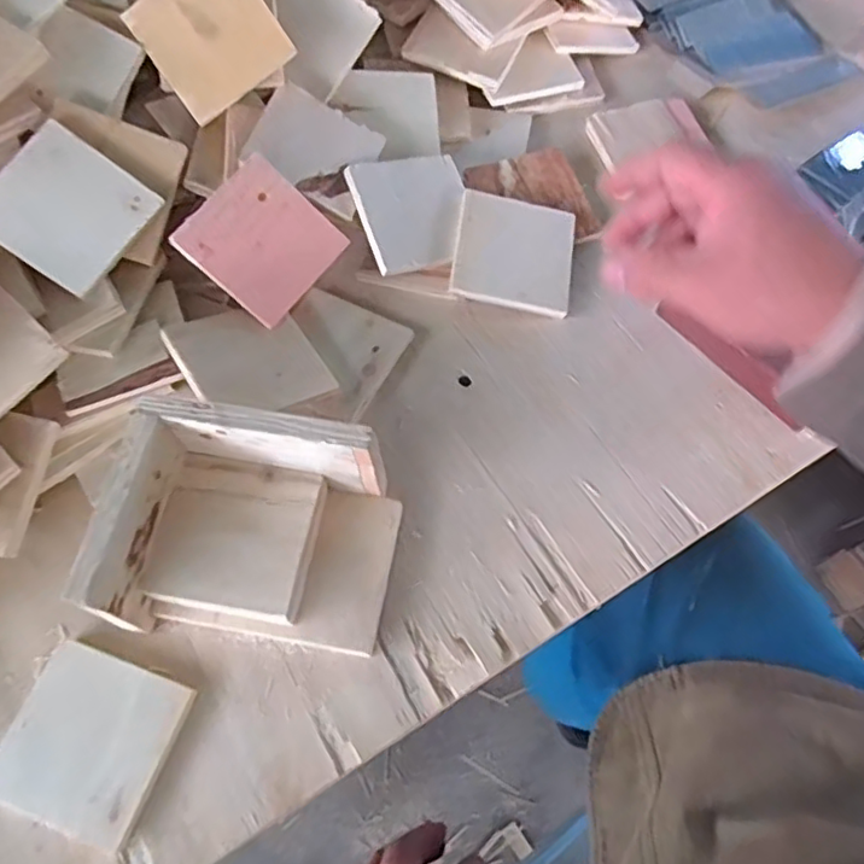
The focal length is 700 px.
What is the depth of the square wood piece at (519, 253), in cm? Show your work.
Edges: (456, 242), (572, 268)
Physical size ≈ 9.4 cm
Apparent size = √((572 − 456)² + (268 − 242)²) = 119 px
Distance = focal length × physical size / apparent size = 700 × 9.4 / 119 = 55.3 cm
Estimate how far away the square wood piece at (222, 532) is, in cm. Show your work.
Edges: (156, 523), (312, 554)
Physical size ≈ 10.1 cm
Apparent size = √((312 − 156)² + (554 − 523)²) = 159 px
Distance = focal length × physical size / apparent size = 700 × 10.1 / 159 = 44.5 cm
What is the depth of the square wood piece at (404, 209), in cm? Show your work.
Edges: (403, 159), (403, 273)
Physical size ≈ 9.1 cm
Apparent size = 273 − 159 = 114 px
Distance = focal length × physical size / apparent size = 700 × 9.1 / 114 = 55.9 cm
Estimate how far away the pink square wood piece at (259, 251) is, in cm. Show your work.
Edges: (209, 197), (309, 290)
Physical size ≈ 10.2 cm
Apparent size = √((309 − 209)² + (290 − 197)²) = 137 px
Distance = focal length × physical size / apparent size = 700 × 10.2 / 137 = 52.1 cm
